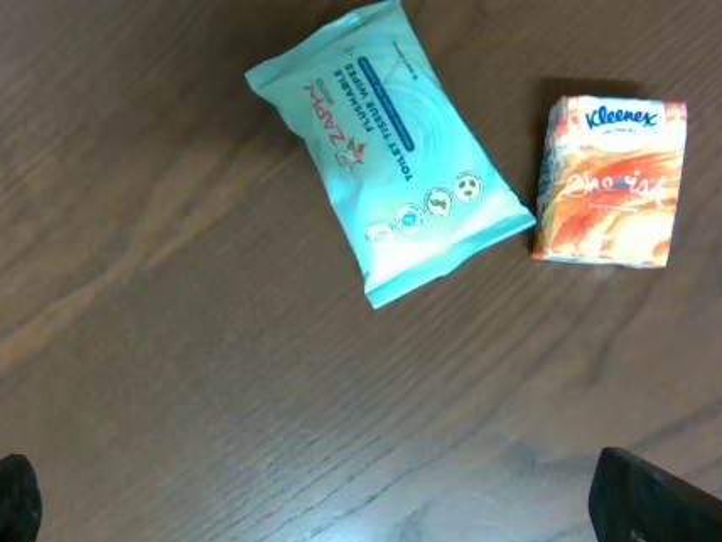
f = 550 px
To guide a person at the camera from the packet @ (616, 137) to the teal wipes pack, do I say go left or right? -> Left
If the gripper was sweeping leftward in the camera view to line up with the teal wipes pack and stopped now, which describes its error, stopped short or overshot? -> Overshot
